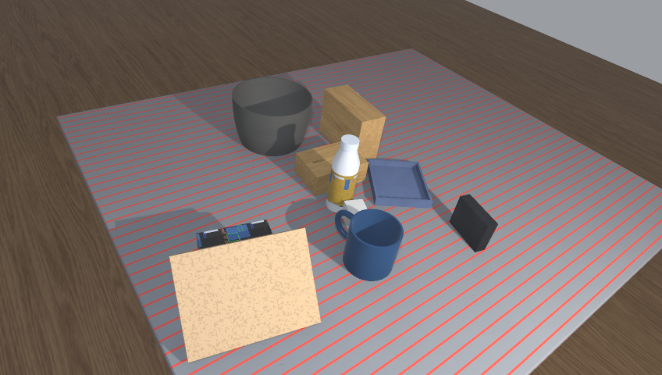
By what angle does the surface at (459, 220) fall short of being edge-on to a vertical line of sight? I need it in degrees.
0
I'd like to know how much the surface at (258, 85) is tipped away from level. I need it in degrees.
88
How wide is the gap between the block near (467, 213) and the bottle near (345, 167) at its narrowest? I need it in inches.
7.2
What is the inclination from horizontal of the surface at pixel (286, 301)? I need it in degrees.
48
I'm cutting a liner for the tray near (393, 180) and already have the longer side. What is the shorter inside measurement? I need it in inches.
3.9
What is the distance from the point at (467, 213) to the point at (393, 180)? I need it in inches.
6.8
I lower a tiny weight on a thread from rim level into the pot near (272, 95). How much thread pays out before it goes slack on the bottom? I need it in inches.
3.7
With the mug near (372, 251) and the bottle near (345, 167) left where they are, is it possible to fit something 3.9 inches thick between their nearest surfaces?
No
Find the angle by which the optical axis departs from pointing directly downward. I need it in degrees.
50
